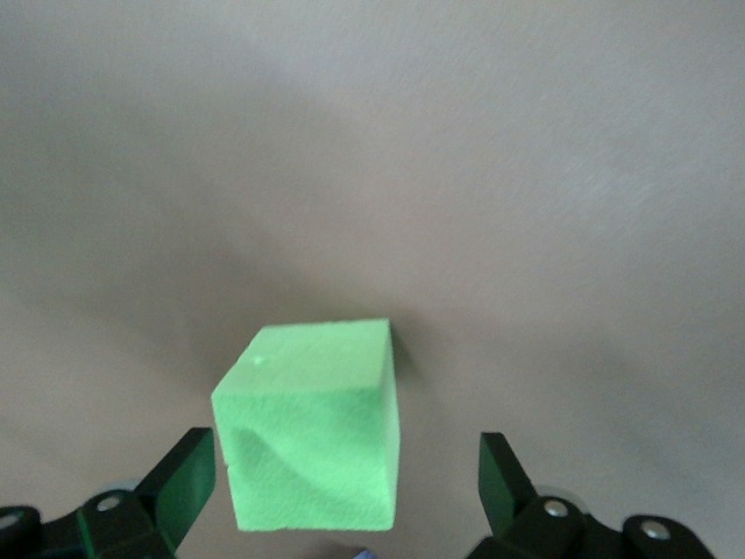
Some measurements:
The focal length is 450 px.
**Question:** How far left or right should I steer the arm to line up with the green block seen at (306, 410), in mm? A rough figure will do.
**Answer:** left by 13

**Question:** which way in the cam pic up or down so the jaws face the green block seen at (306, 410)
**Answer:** up

